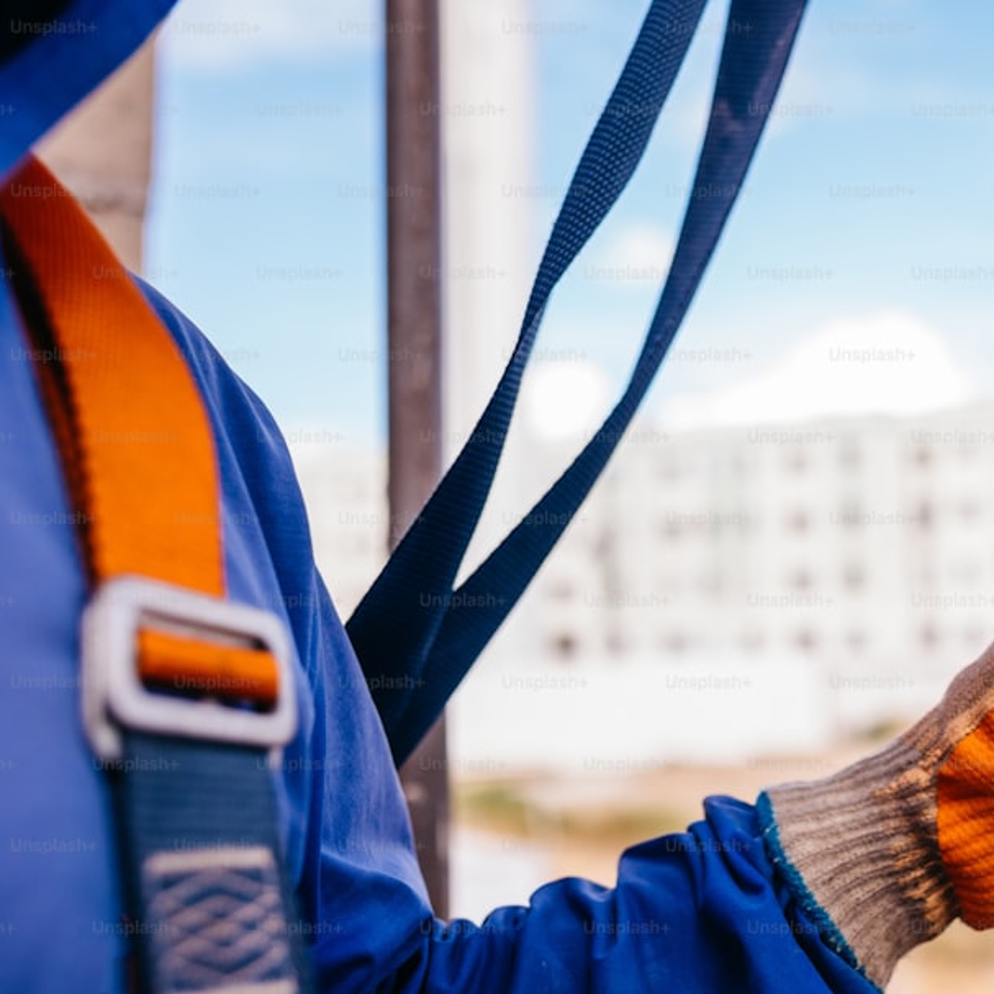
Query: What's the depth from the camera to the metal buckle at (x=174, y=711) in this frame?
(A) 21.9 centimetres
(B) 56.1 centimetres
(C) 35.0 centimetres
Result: B
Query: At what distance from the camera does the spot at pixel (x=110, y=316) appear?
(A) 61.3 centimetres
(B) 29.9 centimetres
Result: A
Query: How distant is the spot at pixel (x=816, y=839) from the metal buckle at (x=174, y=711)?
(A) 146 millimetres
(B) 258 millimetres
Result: B
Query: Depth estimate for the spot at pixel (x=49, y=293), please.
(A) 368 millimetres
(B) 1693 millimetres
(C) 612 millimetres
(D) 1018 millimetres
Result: C
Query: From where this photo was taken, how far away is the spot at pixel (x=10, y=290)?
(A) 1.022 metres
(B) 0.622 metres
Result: B
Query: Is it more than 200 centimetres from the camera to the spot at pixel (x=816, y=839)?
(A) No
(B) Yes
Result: A
